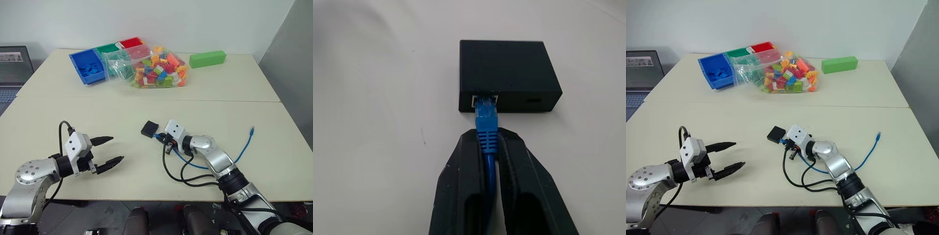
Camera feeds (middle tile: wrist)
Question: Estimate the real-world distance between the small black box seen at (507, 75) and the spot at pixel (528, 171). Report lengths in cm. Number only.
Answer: 5.9

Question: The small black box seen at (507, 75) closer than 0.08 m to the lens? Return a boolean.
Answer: false

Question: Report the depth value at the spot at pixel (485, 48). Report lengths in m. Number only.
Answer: 0.118

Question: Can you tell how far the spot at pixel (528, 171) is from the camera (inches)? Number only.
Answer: 2.5

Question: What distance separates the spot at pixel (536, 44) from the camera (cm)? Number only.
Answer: 12.1

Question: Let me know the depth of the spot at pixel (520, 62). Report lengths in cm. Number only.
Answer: 11.2

